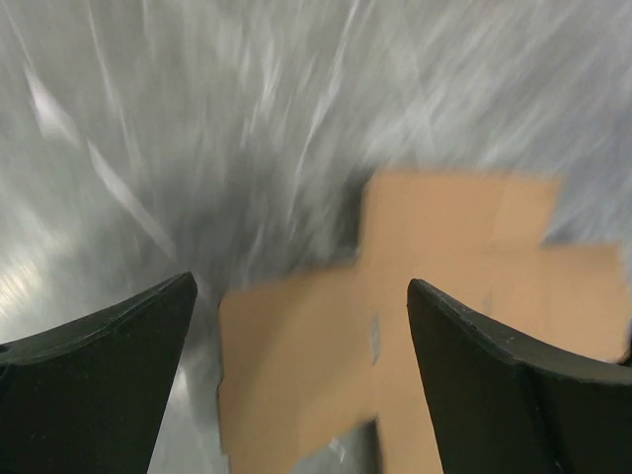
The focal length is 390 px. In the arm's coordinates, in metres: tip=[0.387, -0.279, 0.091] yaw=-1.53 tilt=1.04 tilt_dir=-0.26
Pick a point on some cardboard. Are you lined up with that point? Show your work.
Cardboard: at (306, 379)
Spot straight below the gripper: (249, 280)
Offset right in the picture: about 0.036 m
Offset up in the picture: about -0.056 m
Picture right, in the arm's axes = (cos(yaw), sin(yaw)) = (cos(-1.53), sin(-1.53)) = (0.041, -0.999)
Picture up, in the arm's axes = (-sin(yaw), cos(yaw)) = (0.999, 0.041)
Move = offset right * picture right + offset up * picture up = 0.036 * (0.041, -0.999) + (-0.056) * (0.999, 0.041) = (-0.054, -0.038) m
Target = tip + move = (0.387, -0.279) + (-0.054, -0.038) = (0.333, -0.317) m
Distance to move = sqrt((-0.054)^2 + (-0.038)^2) = 0.066 m
Lined up (within 0.02 m)? 0.066 >= 0.02, so no
